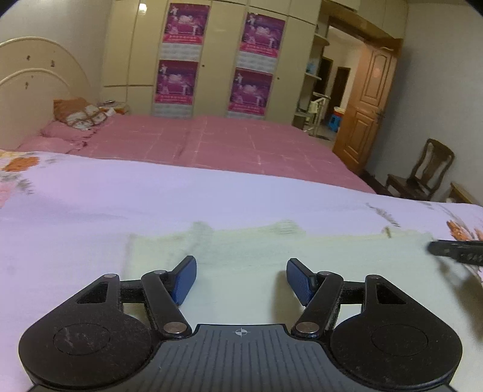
How far is the wooden chair at column 423, row 175 from me, looking through this camera? In metres, please.
Close to 1.9 m.
Is the pink checked bedspread at column 226, row 142 less than 0.5 m out from the lens?
nope
Pick the farther one: the pale green small garment at column 332, row 256 or the surface at column 332, row 166.
The more distant is the surface at column 332, row 166.
Along the viewing direction, how far away is the wooden door at column 371, row 100? In metres, please.
2.5 m.
Estimate depth: the lilac floral sheet at column 151, row 196. In metres, please.
Approximately 0.2 m.
Next, the distance between the pink checked bedspread at column 226, row 142 and the pale green small garment at column 332, row 256. In metres, please.
roughly 1.1 m
how far is the wooden chair at column 423, row 175 from the lilac floral sheet at column 151, row 196 in real life
In metres, please.
Around 2.7 m, point to point.
